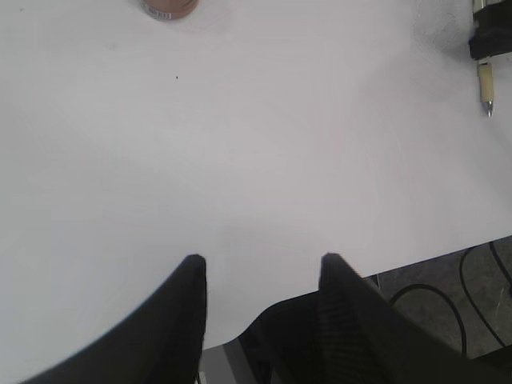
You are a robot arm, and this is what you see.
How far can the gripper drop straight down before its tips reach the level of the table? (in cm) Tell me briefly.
I'd estimate 24.8 centimeters.
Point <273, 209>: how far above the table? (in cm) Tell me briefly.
Its height is 0.0 centimeters.
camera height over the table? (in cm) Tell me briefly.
It's 36.3 centimeters up.
